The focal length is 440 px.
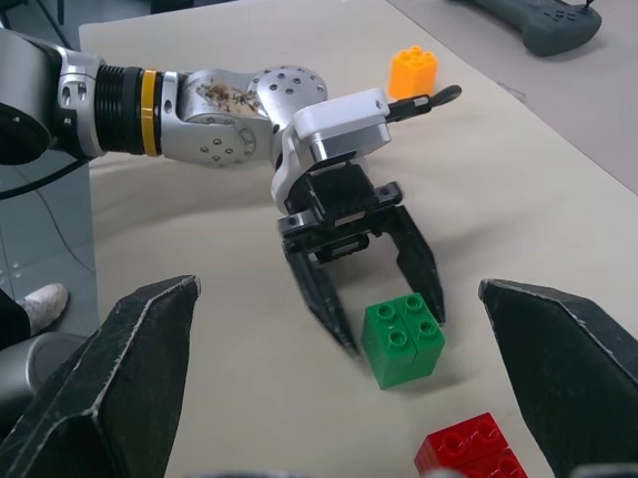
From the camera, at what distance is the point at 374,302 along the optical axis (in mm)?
265

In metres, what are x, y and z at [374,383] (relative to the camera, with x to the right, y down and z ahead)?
(0.030, 0.077, 0.233)

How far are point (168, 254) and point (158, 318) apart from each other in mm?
233

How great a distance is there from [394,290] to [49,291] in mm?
1103

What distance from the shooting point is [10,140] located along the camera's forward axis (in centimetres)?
25.8

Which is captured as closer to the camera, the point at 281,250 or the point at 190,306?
the point at 190,306

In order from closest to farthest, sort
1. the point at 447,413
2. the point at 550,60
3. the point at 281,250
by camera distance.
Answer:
the point at 447,413 < the point at 281,250 < the point at 550,60

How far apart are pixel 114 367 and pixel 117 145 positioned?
26.7 cm

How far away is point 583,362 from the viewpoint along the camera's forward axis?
0.228ft

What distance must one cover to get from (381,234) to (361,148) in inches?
2.68

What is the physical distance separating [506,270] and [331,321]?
123 millimetres

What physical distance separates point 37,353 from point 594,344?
0.38 metres

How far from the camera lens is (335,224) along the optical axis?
0.24 metres

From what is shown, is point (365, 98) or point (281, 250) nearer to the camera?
point (365, 98)

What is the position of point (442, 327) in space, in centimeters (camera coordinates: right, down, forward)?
(7.1, 5.1, 25.4)

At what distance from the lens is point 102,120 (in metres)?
0.28

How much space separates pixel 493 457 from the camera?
179 mm

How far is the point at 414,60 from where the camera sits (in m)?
0.39

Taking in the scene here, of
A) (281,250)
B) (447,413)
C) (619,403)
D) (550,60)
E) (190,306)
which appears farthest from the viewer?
(550,60)

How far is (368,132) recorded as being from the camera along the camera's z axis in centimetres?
22.7

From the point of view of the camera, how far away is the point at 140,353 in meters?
0.07

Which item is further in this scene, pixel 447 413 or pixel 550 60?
pixel 550 60

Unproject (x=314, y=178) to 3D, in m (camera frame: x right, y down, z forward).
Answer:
(-0.002, -0.034, 0.245)
